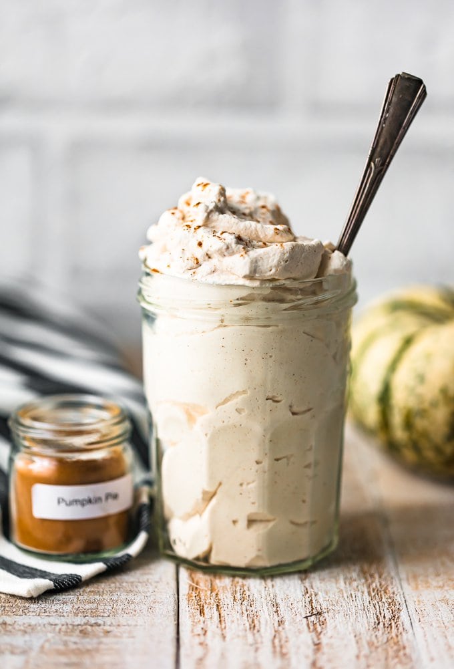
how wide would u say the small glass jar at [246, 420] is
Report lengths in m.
approximately 0.074 m
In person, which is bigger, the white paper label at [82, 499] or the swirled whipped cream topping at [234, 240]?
the swirled whipped cream topping
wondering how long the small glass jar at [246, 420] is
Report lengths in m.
approximately 0.111 m
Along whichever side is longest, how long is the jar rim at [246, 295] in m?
approximately 0.082 m
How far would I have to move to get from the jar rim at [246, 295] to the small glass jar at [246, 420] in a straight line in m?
approximately 0.049 m
